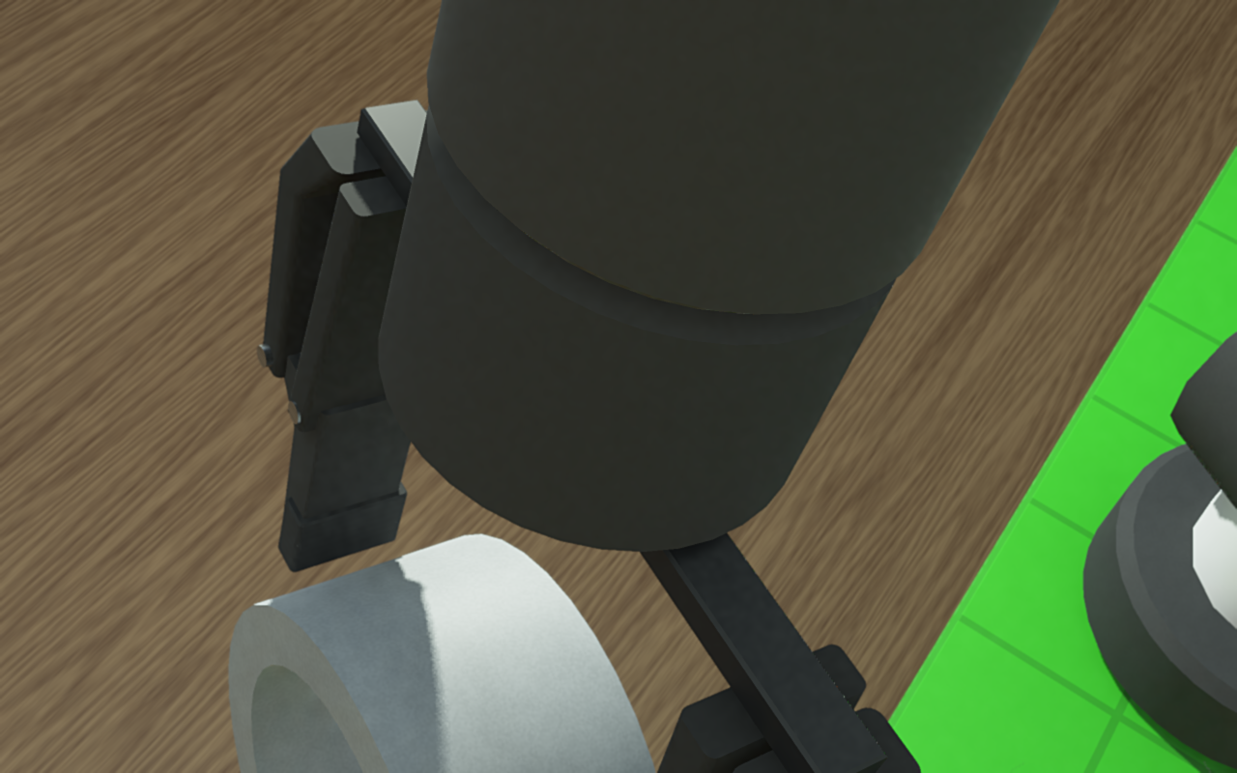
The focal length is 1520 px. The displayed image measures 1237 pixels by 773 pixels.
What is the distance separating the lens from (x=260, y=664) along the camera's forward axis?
309mm

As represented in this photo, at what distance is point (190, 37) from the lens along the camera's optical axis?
164.3cm

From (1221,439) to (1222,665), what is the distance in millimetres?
71

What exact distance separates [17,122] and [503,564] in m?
1.395

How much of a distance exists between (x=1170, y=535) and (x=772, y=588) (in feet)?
2.846

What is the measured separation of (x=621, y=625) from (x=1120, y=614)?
33.23 inches

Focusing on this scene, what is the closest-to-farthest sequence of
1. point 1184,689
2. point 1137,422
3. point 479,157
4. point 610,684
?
1. point 479,157
2. point 610,684
3. point 1184,689
4. point 1137,422

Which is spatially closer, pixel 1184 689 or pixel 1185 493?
pixel 1184 689

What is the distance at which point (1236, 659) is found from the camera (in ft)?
1.473

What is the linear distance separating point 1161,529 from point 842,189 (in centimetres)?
35.7

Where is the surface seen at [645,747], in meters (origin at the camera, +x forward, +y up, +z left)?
(0.283, -0.067, -0.005)

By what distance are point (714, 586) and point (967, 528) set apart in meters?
1.239

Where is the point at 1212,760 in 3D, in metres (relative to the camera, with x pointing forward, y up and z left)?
(0.467, -0.115, -0.183)

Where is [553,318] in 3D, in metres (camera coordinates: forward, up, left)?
(0.172, 0.008, 0.007)

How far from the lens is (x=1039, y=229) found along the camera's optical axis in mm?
1651

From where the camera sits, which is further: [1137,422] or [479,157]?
[1137,422]

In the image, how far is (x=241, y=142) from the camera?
156.0 cm

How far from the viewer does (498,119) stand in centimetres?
16.1

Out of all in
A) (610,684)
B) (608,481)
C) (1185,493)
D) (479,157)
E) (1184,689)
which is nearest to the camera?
(479,157)

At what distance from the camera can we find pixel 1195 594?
46.1 centimetres

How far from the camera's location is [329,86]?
162.8cm

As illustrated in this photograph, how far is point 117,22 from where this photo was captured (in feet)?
5.382

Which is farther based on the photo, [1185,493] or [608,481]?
[1185,493]
